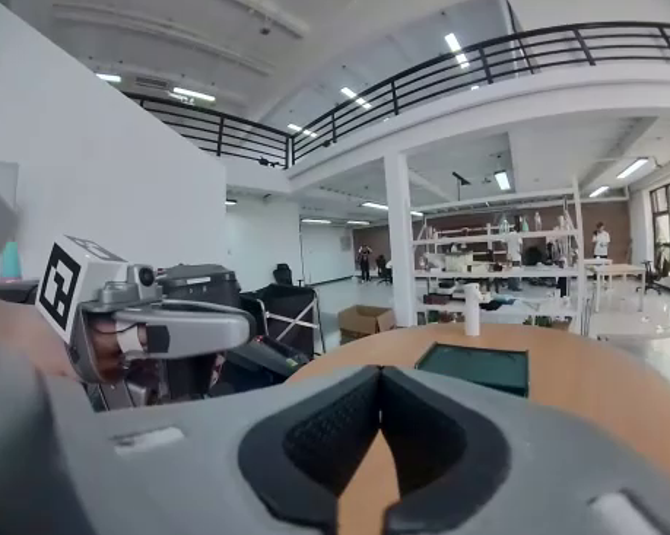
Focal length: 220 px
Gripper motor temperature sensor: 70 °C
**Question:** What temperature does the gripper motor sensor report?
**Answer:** The gripper motor sensor reports a temperature of 70 °C.

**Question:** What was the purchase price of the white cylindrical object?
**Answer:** The price of that object cannot be determined from the photo.

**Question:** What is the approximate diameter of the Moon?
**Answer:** About 3,474 kilometres

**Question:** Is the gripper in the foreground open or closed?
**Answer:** The gripper is closed, with its fingertips touching.

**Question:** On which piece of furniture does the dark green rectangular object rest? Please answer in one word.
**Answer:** Table

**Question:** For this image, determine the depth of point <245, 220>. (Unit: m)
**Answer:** 4.63 meters

